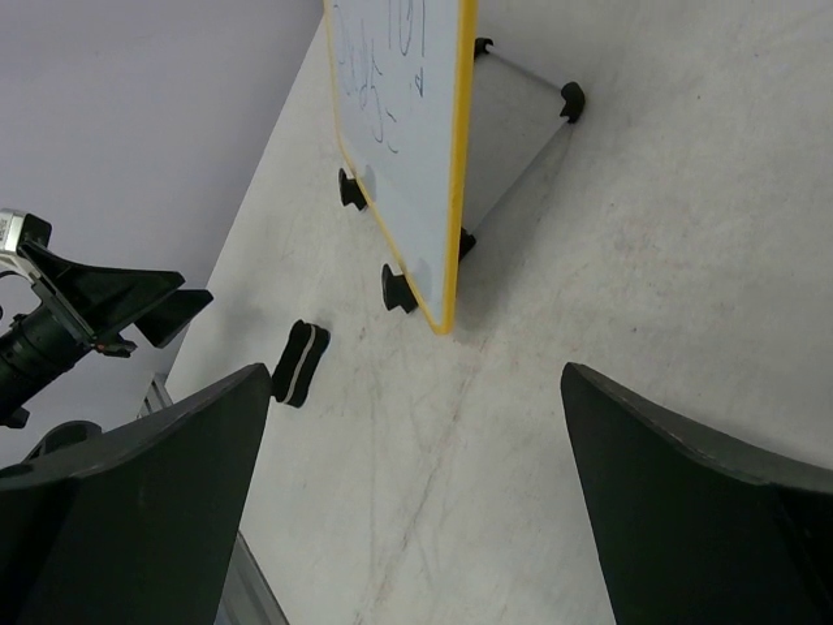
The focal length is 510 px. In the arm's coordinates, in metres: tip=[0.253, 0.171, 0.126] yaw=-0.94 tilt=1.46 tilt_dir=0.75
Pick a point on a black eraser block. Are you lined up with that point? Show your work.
Black eraser block: at (307, 341)
Where the gripper would land, going straight down: (615, 454)
Gap right in the image: about -0.238 m
Gap up in the image: about 0.138 m
Image right, in the arm's axes = (cos(yaw), sin(yaw)) = (cos(-0.94), sin(-0.94)) = (0.590, -0.808)
Image up, in the arm's axes = (-sin(yaw), cos(yaw)) = (0.808, 0.590)
Move = gap right * image right + gap up * image up = -0.238 * (0.590, -0.808) + 0.138 * (0.808, 0.590) = (-0.029, 0.274) m
Target = tip + move = (0.253, 0.171) + (-0.029, 0.274) = (0.224, 0.445) m
Distance to move = sqrt((-0.029)^2 + 0.274^2) = 0.276 m
Lined up (within 0.02 m)? 0.276 >= 0.02, so no
